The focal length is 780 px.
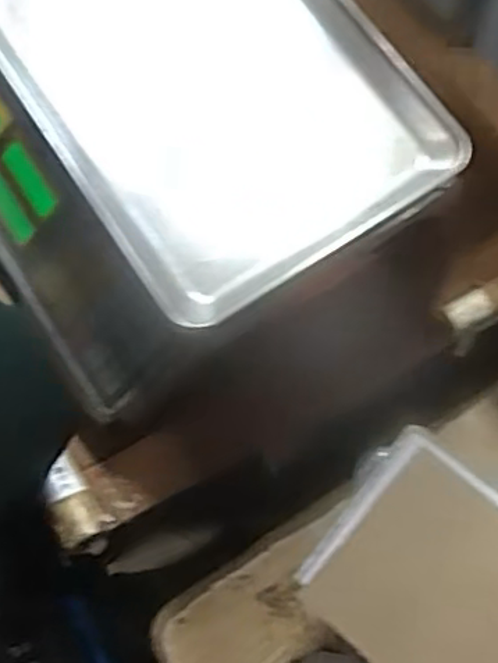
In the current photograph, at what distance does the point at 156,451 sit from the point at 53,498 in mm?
85

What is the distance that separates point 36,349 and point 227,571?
23.9 cm

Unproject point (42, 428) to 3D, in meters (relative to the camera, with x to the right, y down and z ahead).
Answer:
(-0.171, 0.080, 0.635)

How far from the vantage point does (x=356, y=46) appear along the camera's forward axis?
0.572 m

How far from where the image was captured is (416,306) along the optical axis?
63.5 cm

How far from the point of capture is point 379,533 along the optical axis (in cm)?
57.9

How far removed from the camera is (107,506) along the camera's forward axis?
596 mm

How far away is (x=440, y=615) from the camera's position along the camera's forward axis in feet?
1.851

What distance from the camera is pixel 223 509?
4.097 ft

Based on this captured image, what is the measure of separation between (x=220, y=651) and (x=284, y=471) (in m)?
0.610

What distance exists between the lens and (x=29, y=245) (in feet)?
1.998

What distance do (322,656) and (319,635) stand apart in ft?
0.051

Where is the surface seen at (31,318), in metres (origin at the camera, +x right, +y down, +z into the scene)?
(-0.171, -0.010, 0.603)

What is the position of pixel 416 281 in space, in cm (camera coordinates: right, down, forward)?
(13.4, -4.0, 63.1)

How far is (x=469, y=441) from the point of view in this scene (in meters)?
0.673

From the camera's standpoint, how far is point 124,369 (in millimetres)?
570
